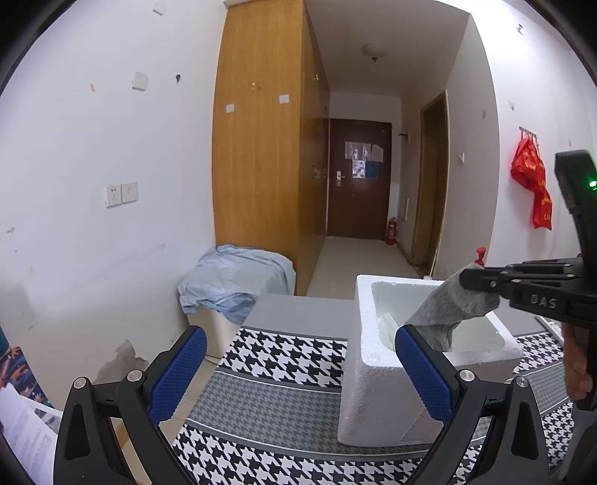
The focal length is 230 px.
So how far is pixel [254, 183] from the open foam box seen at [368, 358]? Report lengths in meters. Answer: Approx. 1.36 m
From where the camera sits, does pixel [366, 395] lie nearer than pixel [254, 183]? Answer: Yes
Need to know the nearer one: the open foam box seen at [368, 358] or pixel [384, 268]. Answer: The open foam box seen at [368, 358]
